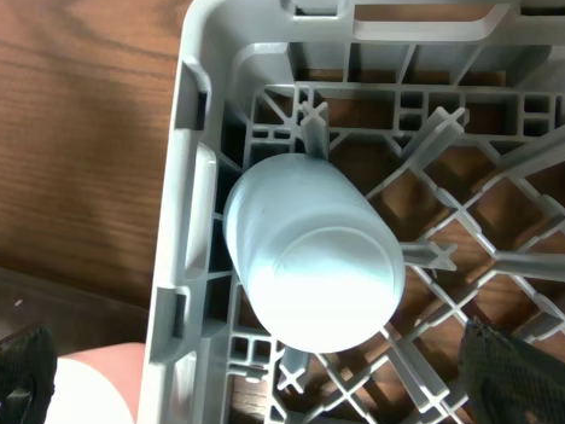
What distance separates the light-blue cup at x=315, y=267 from the camera? (Unit: centimeters) Round it. -> 14
What distance separates the spot at x=540, y=265 from the camera? (Unit: centimeters) Round it. -> 18
What distance separates the spot at x=523, y=352 from the camera? (Unit: centimeters) Round it. -> 8
